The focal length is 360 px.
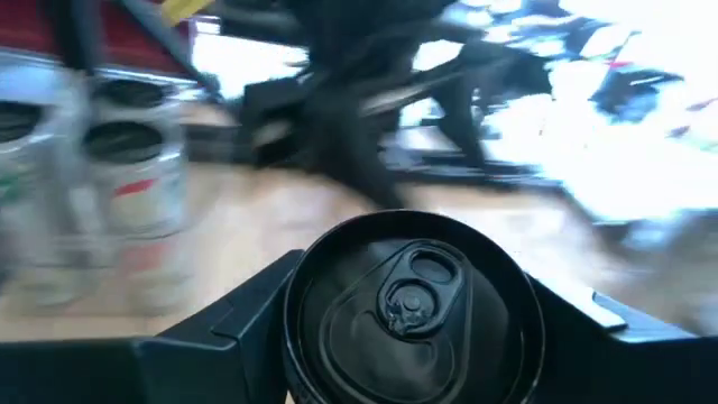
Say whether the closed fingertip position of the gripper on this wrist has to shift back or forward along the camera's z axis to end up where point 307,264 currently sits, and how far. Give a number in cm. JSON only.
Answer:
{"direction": "back", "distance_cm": 2.4}

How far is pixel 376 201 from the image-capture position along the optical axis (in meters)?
0.192

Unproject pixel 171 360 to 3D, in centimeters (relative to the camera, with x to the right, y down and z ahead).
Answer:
(-2.4, 2.0, 4.5)

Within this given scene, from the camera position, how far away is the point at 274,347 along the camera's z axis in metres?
0.078

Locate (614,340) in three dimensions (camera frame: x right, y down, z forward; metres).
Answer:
(0.040, 0.022, 0.058)

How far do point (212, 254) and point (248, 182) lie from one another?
0.136 metres

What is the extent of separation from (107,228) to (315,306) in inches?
9.37

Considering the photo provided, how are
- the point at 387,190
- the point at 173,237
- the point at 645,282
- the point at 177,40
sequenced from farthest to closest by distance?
the point at 177,40, the point at 645,282, the point at 173,237, the point at 387,190

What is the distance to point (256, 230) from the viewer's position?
0.430m

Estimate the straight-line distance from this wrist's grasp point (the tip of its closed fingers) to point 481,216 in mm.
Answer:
479

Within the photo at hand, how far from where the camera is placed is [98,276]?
0.929 ft

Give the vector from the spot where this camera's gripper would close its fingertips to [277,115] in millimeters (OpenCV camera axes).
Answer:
(-53, -60, 67)

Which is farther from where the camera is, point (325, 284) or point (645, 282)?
point (645, 282)

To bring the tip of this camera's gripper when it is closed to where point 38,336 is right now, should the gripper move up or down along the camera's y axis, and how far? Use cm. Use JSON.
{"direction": "down", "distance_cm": 8.8}

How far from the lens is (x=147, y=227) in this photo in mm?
258

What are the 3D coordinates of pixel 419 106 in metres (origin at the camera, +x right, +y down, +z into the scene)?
(0.035, -0.063, 0.239)

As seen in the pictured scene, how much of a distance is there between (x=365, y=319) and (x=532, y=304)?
3.7 centimetres

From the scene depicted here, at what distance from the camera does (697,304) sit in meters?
0.375

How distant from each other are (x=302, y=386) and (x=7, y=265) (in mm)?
306

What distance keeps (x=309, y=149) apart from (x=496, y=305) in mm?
133

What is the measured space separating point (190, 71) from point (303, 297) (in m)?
0.451

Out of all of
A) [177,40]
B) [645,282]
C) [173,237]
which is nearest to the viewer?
[173,237]

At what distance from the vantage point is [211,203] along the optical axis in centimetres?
44.9

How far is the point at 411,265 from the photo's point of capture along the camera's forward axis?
90 mm

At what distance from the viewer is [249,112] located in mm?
167

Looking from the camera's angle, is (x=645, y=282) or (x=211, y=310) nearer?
(x=211, y=310)
